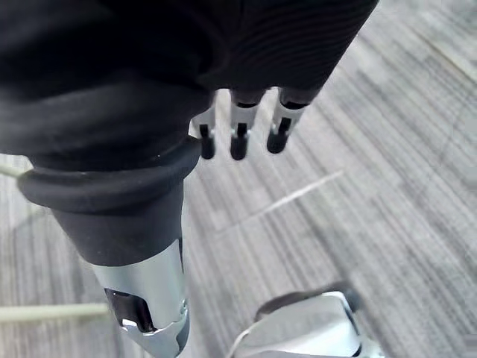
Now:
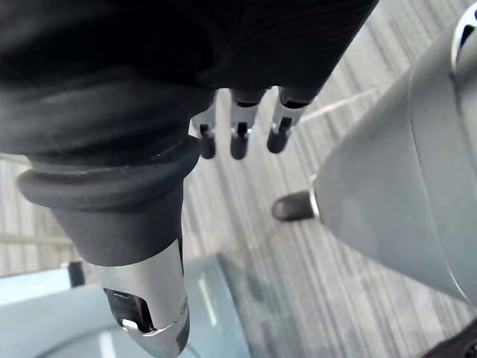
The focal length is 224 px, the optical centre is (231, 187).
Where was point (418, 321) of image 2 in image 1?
out of view
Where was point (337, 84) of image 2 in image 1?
[302, 168]
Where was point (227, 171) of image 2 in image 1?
[190, 275]
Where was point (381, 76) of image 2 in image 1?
[345, 157]
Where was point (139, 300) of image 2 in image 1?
on the gripper
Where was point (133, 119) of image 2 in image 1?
on the gripper
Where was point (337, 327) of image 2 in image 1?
out of view
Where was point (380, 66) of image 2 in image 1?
[341, 148]
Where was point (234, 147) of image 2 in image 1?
on the gripper
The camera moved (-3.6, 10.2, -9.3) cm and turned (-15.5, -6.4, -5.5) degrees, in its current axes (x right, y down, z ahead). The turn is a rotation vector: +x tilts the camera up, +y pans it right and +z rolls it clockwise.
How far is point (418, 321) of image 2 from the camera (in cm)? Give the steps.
In image 1: out of view, so can't triangulate
Depth ≈ 48.0 cm
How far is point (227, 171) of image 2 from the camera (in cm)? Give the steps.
In image 1: (190, 275)
Lens distortion: small
Without the rotation = (190, 275) rotated by (15.5, 6.4, 5.5) degrees = (212, 207)
Parallax in y = 207 − 171 = 36 px
Pixels from centre = 207 − 187 = 20 px
Depth = (focal length × move down − pixels from centre × move ahead) ÷ parallax = (224 × 10.2 − 20 × (-9.3)) ÷ 36 = (2284.8 − (-186)) ÷ 36 = 2470.8 ÷ 36 = 68.6 cm
